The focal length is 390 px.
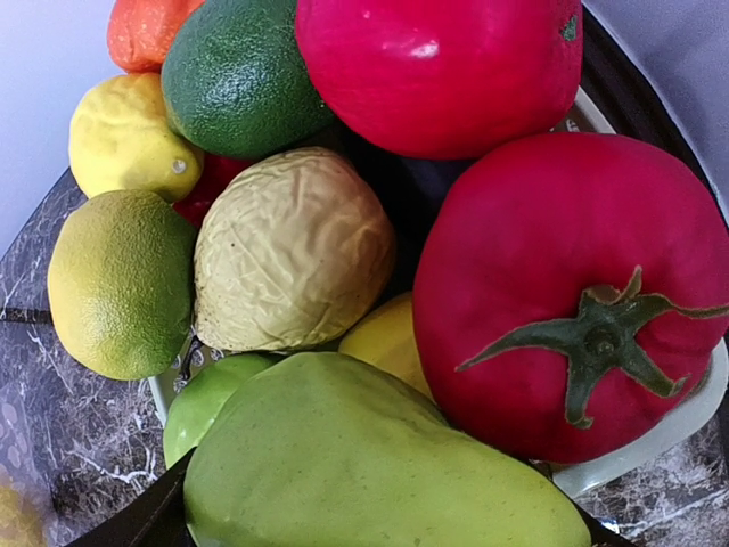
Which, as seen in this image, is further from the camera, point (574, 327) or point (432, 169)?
point (432, 169)

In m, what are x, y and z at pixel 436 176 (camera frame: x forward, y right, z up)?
(0.131, 0.029, 0.034)

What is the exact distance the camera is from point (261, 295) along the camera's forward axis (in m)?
0.113

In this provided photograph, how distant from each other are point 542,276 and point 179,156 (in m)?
0.138

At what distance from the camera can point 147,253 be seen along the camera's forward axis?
4.47 inches

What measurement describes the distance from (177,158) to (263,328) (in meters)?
0.080

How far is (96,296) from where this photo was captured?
104 millimetres

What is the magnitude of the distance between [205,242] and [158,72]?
0.345 ft

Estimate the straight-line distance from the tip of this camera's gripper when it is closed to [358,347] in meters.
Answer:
0.049

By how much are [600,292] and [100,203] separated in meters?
0.146

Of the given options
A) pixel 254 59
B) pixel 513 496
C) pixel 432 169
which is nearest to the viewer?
pixel 513 496

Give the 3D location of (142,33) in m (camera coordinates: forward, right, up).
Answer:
(0.133, -0.094, 0.106)

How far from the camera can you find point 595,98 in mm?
191

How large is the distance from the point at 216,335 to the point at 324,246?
5.5 centimetres

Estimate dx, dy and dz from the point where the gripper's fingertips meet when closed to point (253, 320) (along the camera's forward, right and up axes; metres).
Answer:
(0.023, -0.031, 0.038)

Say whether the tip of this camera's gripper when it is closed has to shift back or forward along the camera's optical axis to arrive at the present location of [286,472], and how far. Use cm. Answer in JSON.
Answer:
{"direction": "back", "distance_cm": 3.5}

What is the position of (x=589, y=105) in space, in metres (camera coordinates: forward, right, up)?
(0.102, 0.076, 0.054)

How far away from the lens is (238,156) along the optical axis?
5.08 inches

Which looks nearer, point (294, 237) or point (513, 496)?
point (513, 496)

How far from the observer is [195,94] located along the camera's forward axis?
111mm

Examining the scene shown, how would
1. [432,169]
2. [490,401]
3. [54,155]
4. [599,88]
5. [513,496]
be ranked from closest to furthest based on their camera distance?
[513,496], [490,401], [432,169], [599,88], [54,155]

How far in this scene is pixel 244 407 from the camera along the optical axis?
0.248ft

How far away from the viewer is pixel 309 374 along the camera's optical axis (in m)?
0.079

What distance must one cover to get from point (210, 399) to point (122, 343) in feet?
0.118

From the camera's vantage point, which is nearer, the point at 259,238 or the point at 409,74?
the point at 409,74

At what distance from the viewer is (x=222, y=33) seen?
104mm

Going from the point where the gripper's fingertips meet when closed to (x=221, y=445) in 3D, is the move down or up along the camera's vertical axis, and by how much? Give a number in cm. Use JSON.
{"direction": "up", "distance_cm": 1.8}
